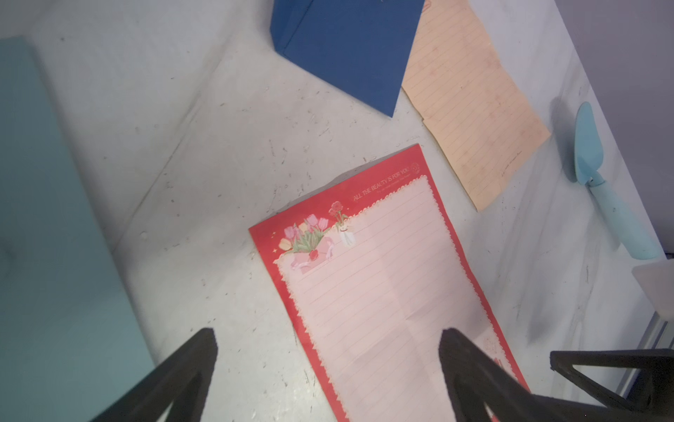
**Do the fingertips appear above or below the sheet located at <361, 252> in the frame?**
Below.

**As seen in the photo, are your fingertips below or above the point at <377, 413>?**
Above.

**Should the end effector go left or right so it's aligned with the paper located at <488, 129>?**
Right.

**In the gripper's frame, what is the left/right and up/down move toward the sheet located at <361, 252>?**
25 millimetres right; 33 millimetres down.

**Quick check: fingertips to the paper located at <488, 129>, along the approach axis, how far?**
205 millimetres.

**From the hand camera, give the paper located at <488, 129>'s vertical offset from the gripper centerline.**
43 millimetres up.

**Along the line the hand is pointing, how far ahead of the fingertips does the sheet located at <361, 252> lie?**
99 millimetres.

